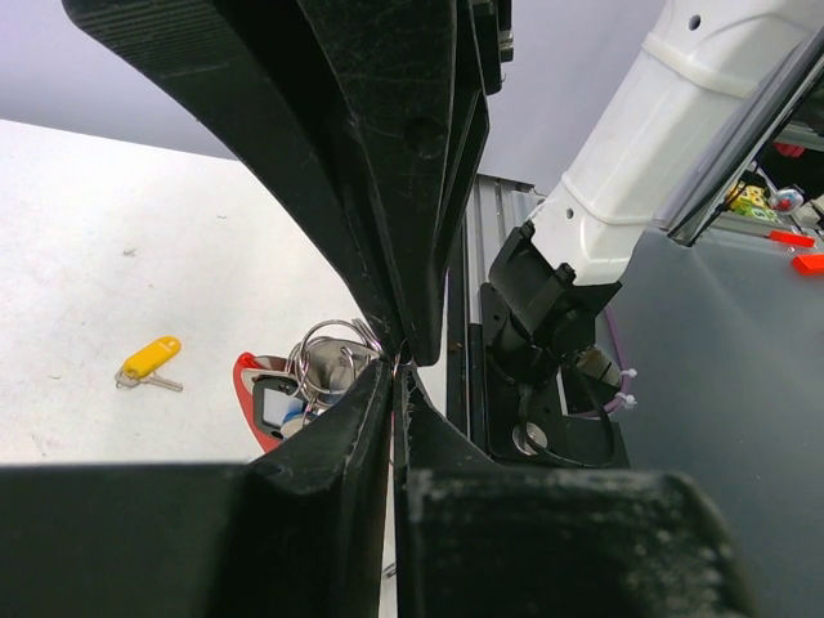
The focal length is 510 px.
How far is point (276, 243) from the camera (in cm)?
53.1
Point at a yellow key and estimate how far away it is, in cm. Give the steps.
Pixel: (161, 350)
Endpoints: (126, 377), (174, 337)
Apparent size = √((174 - 126)² + (377 - 337)²) = 62 px
Real size ≈ 4.8 cm
Distance from the camera = focal length · real size / apparent size = 510 · 4.8 / 62 = 39.5 cm
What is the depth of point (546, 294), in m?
0.35
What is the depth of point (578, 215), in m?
0.33
